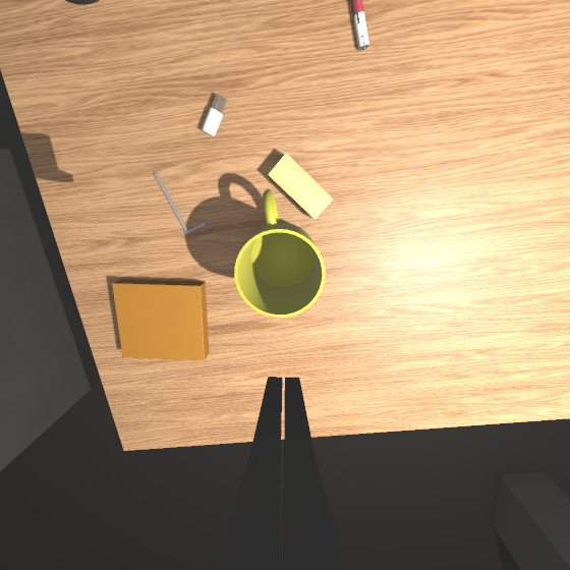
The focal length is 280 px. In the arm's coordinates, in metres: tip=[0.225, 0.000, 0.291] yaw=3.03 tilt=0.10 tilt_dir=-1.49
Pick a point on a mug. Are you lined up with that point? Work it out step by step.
Mug: at (279, 267)
Spot straight below the gripper: (289, 256)
Offset right in the image: about -0.013 m
Offset up in the image: about -0.013 m
Image right, in the arm's axes = (cos(yaw), sin(yaw)) = (cos(3.03), sin(3.03)) = (-0.994, 0.111)
Image up, in the arm's axes = (-sin(yaw), cos(yaw)) = (-0.111, -0.994)
Move = offset right * image right + offset up * image up = -0.013 * (-0.994, 0.111) + (-0.013) * (-0.111, -0.994) = (0.014, 0.011) m
Goal = tip + move = (0.225, 0.000) + (0.014, 0.011) = (0.239, 0.011) m
Length of the move = sqrt(0.014^2 + 0.011^2) = 0.018 m
Lined up (within 0.02 m)? 0.018 < 0.02, so yes
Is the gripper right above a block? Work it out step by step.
Block: at (300, 186)
Spot straight below the gripper: (289, 256)
Offset right in the image: about 0.011 m
Offset up in the image: about 0.081 m
Image right, in the arm's axes = (cos(yaw), sin(yaw)) = (cos(3.03), sin(3.03)) = (-0.994, 0.111)
Image up, in the arm's axes = (-sin(yaw), cos(yaw)) = (-0.111, -0.994)
Move = offset right * image right + offset up * image up = 0.011 * (-0.994, 0.111) + 0.081 * (-0.111, -0.994) = (-0.020, -0.079) m
Goal = tip + move = (0.225, 0.000) + (-0.020, -0.079) = (0.205, -0.079) m
Length of the move = sqrt((-0.020)^2 + (-0.079)^2) = 0.081 m
Lined up (within 0.02 m)? 0.081 >= 0.02, so no
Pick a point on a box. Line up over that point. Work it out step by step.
Box: at (162, 319)
Spot straight below the gripper: (289, 256)
Offset right in the image: about -0.159 m
Offset up in the image: about -0.079 m
Image right, in the arm's axes = (cos(yaw), sin(yaw)) = (cos(3.03), sin(3.03)) = (-0.994, 0.111)
Image up, in the arm's axes = (-sin(yaw), cos(yaw)) = (-0.111, -0.994)
Move = offset right * image right + offset up * image up = -0.159 * (-0.994, 0.111) + (-0.079) * (-0.111, -0.994) = (0.167, 0.061) m
Goal = tip + move = (0.225, 0.000) + (0.167, 0.061) = (0.392, 0.061) m
Length of the move = sqrt(0.167^2 + 0.061^2) = 0.178 m
Lined up already (within 0.02 m)? 0.178 >= 0.02, so no
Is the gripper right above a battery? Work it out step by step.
Battery: at (360, 24)
Spot straight below the gripper: (289, 256)
Offset right in the image: about 0.067 m
Offset up in the image: about 0.234 m
Image right, in the arm's axes = (cos(yaw), sin(yaw)) = (cos(3.03), sin(3.03)) = (-0.994, 0.111)
Image up, in the arm's axes = (-sin(yaw), cos(yaw)) = (-0.111, -0.994)
Move = offset right * image right + offset up * image up = 0.067 * (-0.994, 0.111) + 0.234 * (-0.111, -0.994) = (-0.093, -0.225) m
Goal = tip + move = (0.225, 0.000) + (-0.093, -0.225) = (0.132, -0.225) m
Length of the move = sqrt((-0.093)^2 + (-0.225)^2) = 0.243 m
Lined up (within 0.02 m)? 0.243 >= 0.02, so no
